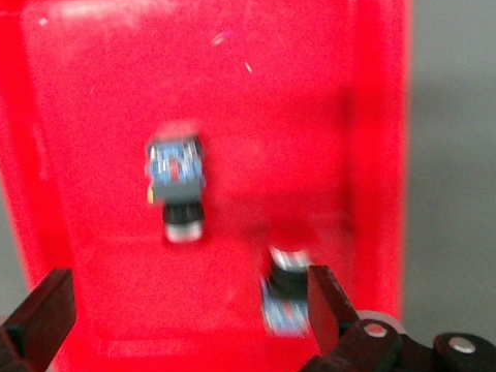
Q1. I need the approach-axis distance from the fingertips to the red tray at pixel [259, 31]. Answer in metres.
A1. I'd say 0.112 m.

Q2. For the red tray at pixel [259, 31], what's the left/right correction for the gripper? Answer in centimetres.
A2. It's 3.8 cm right.

